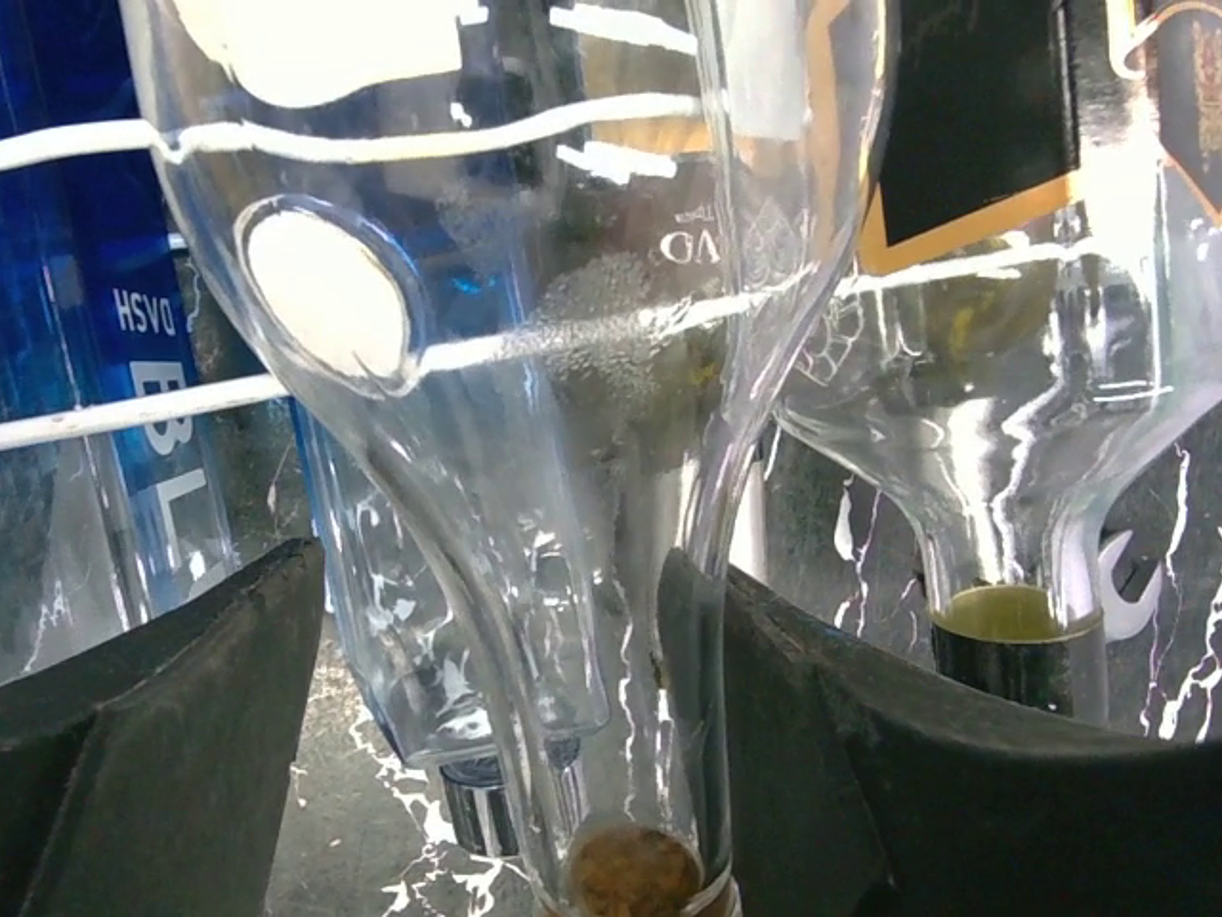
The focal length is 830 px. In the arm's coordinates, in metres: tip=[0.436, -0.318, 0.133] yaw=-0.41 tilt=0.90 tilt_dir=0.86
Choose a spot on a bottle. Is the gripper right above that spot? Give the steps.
Bottle: at (1033, 339)
Spot straight below the gripper: (497, 564)
Offset right in the image ≈ 0.059 m
Offset up in the image ≈ 0.038 m
Image right, in the arm's axes = (cos(yaw), sin(yaw)) = (cos(-0.41), sin(-0.41)) = (0.917, -0.399)
Image up, in the arm's axes = (-sin(yaw), cos(yaw)) = (0.399, 0.917)
Move = offset right * image right + offset up * image up = 0.059 * (0.917, -0.399) + 0.038 * (0.399, 0.917) = (0.069, 0.011) m
New position = tip + move = (0.436, -0.318) + (0.069, 0.011) = (0.505, -0.307) m
Length of the move = sqrt(0.069^2 + 0.011^2) = 0.070 m
Lined up (within 0.02 m)? 0.070 >= 0.02, so no
